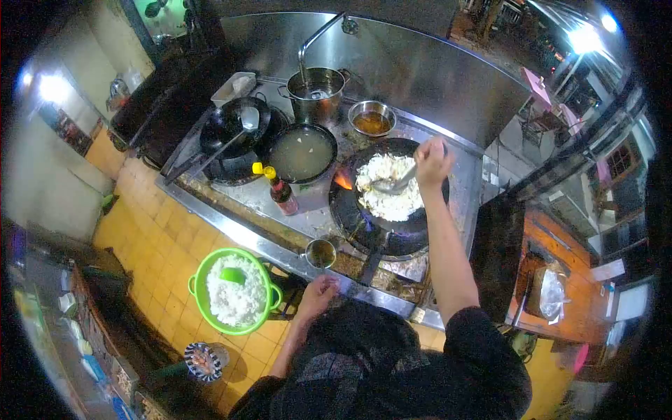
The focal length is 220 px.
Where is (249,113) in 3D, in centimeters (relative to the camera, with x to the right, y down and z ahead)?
(-38.4, -43.4, 88.2)

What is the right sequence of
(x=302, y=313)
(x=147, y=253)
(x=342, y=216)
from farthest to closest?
1. (x=147, y=253)
2. (x=342, y=216)
3. (x=302, y=313)

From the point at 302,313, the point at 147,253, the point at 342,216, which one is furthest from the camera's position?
the point at 147,253

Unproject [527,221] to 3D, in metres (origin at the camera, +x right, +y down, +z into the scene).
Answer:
(0.829, 0.060, 0.627)

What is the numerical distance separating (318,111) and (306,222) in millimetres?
495

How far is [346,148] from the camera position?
92.5 cm

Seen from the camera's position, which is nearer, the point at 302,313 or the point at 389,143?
the point at 302,313

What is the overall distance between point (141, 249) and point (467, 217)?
8.461 ft

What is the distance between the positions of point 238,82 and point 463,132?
124.9 centimetres

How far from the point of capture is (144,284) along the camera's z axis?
1.341 meters

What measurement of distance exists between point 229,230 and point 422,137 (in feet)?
3.103

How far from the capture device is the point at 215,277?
2.542 ft

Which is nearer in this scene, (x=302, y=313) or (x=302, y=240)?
(x=302, y=313)

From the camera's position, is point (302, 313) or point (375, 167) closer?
point (302, 313)

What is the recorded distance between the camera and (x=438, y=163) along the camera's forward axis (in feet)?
1.036

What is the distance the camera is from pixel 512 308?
1.684 ft

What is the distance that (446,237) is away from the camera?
351 millimetres

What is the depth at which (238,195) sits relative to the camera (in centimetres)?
85.8

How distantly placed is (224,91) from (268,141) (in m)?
0.504

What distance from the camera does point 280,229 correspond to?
33.04 inches

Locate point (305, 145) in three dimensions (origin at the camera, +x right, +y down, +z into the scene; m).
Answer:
(-0.102, -0.243, 0.823)

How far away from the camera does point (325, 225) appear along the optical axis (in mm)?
795

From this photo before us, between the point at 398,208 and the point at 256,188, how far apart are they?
553mm
